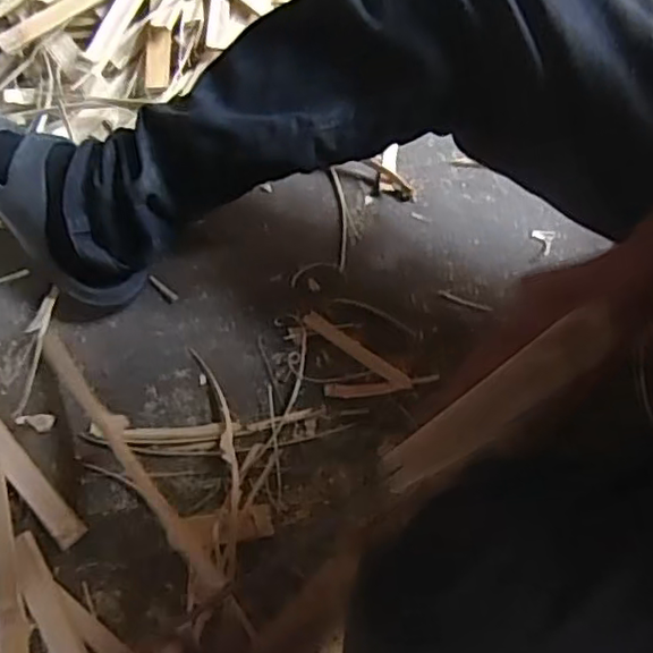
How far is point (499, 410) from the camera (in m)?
0.329
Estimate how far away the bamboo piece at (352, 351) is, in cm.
60.4
